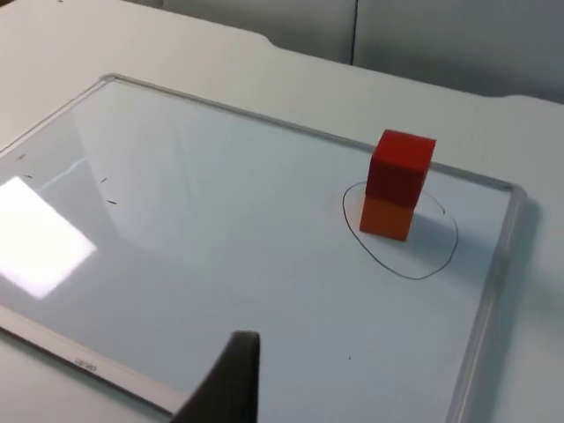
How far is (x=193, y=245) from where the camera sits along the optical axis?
546 mm

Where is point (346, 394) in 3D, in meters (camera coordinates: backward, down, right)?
(-0.429, 0.133, 0.052)

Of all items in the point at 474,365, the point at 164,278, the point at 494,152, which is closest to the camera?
the point at 474,365

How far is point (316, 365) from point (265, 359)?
1.69 inches

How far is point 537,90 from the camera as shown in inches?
30.80

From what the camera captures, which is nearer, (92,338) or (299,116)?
(92,338)

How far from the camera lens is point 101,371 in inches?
17.59

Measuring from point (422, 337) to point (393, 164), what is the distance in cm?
15.4

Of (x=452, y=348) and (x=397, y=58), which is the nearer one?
(x=452, y=348)

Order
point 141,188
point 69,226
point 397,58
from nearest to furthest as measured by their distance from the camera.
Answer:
point 69,226 < point 141,188 < point 397,58

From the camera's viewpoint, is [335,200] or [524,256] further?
[335,200]

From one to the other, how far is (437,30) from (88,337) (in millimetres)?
641

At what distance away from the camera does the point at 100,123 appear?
27.79 inches

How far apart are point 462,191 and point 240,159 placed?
261 millimetres

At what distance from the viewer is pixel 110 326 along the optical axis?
1.564 ft

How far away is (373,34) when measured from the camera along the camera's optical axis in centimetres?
84.9

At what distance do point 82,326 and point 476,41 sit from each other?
2.136 ft

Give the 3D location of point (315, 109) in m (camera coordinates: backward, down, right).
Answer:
(-0.735, -0.161, 0.048)

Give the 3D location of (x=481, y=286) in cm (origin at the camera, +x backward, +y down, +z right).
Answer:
(-50.9, 5.6, 18.9)

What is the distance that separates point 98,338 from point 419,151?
331 mm

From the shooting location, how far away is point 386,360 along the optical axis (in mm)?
451

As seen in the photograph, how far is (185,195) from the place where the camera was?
60.2cm

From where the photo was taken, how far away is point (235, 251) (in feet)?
1.771
